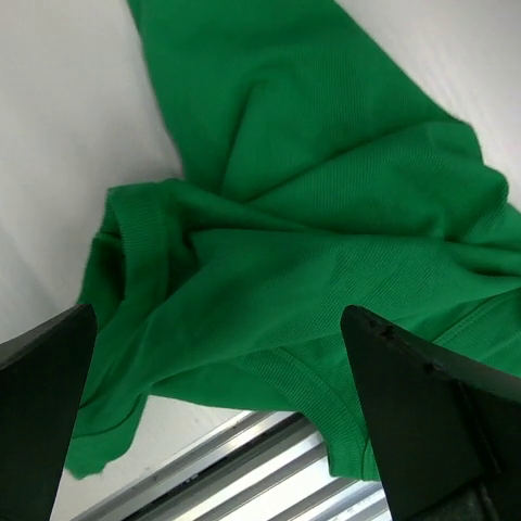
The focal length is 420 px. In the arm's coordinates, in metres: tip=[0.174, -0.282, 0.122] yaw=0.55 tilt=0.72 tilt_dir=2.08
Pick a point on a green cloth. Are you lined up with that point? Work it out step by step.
Green cloth: pixel (332, 192)
Where the gripper would land if lowered vertically: (219, 287)
Gap right in the picture: about 0.058 m
Gap up in the picture: about 0.047 m
Picture right, in the arm's axes = (cos(yaw), sin(yaw)) = (cos(0.55), sin(0.55)) = (0.853, 0.523)
Picture up, in the arm's axes = (-sin(yaw), cos(yaw)) = (-0.523, 0.853)
Move = gap right * picture right + gap up * picture up = 0.058 * (0.853, 0.523) + 0.047 * (-0.523, 0.853) = (0.025, 0.070) m
Target = tip + move = (0.174, -0.282) + (0.025, 0.070) = (0.199, -0.212) m
Distance to move = sqrt(0.025^2 + 0.070^2) = 0.074 m
Lined up (within 0.02 m)? 0.074 >= 0.02, so no
